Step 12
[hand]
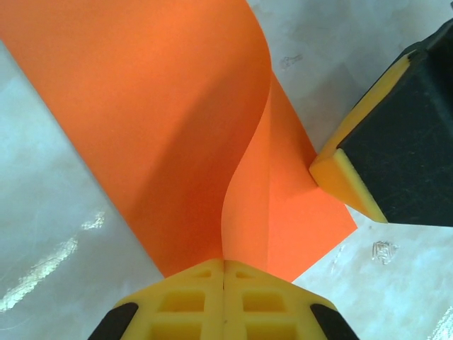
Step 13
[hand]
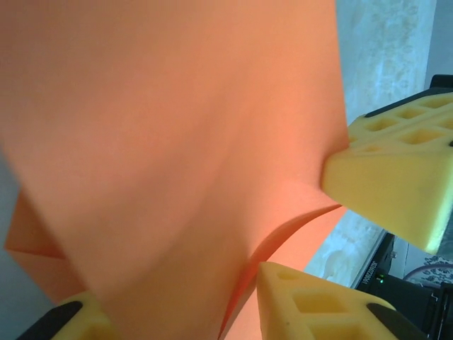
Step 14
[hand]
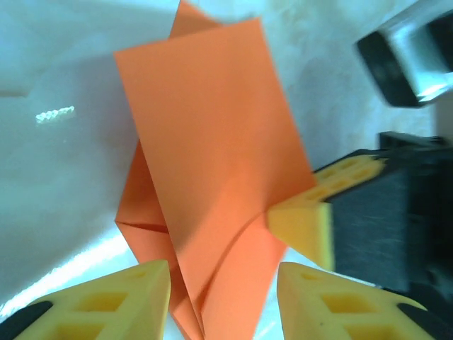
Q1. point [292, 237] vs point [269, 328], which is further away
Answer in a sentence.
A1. Comparing point [292, 237] with point [269, 328], the object at greater depth is point [269, 328].

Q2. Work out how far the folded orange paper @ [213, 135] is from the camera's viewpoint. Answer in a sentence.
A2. The z-distance from the camera to the folded orange paper @ [213, 135] is 12.7 cm.

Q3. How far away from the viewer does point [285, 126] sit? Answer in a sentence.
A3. The z-distance from the camera to point [285, 126] is 13.7 cm.

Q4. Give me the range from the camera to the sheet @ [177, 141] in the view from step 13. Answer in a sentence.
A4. From where the picture was taken, the sheet @ [177, 141] in the view from step 13 is about 6.1 cm away.

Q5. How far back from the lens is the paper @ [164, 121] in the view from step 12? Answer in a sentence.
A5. The camera sees the paper @ [164, 121] in the view from step 12 at a depth of 12.3 cm.

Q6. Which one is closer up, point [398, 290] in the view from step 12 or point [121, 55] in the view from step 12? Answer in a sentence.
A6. Between point [398, 290] in the view from step 12 and point [121, 55] in the view from step 12, the lens is nearest to point [121, 55] in the view from step 12.

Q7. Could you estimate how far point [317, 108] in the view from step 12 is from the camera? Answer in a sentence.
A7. The z-distance from the camera to point [317, 108] in the view from step 12 is 14.4 cm.

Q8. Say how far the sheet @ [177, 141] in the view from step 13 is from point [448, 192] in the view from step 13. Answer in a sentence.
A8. The segment joining the sheet @ [177, 141] in the view from step 13 and point [448, 192] in the view from step 13 has a length of 6.5 cm.

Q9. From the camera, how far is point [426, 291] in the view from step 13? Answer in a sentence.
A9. The distance from the camera to point [426, 291] in the view from step 13 is 29.5 cm.

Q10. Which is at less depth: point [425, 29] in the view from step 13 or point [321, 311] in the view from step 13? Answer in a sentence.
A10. For point [425, 29] in the view from step 13 versus point [321, 311] in the view from step 13, closer to the camera is point [321, 311] in the view from step 13.

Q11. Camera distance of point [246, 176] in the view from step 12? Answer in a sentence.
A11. Along the camera's viewing axis, point [246, 176] in the view from step 12 is 13.3 cm out.

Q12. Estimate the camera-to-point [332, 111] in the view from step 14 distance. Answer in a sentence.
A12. The distance from the camera to point [332, 111] in the view from step 14 is 19.9 cm.

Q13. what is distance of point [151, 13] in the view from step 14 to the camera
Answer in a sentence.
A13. Relative to the camera, point [151, 13] in the view from step 14 sits at a depth of 10.6 cm.

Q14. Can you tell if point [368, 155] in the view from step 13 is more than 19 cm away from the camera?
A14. no

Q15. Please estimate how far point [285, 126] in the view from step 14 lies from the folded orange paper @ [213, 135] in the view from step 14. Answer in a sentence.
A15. The estimated distance from the folded orange paper @ [213, 135] in the view from step 14 to point [285, 126] in the view from step 14 is 3.7 cm.

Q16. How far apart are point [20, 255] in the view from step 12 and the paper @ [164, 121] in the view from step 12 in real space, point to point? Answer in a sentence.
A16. The real-world distance between point [20, 255] in the view from step 12 and the paper @ [164, 121] in the view from step 12 is approximately 7.9 cm.

